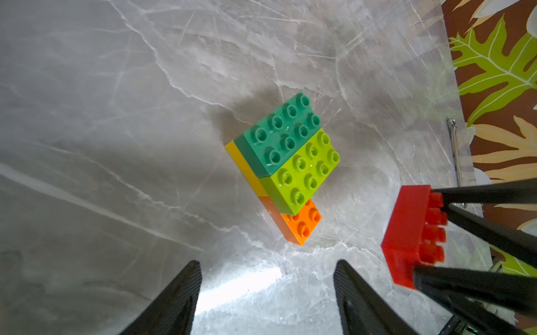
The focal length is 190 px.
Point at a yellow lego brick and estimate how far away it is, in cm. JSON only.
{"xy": [232, 148], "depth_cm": 14.3}
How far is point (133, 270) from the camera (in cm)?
11.3
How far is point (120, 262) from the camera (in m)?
0.11
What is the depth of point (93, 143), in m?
0.11
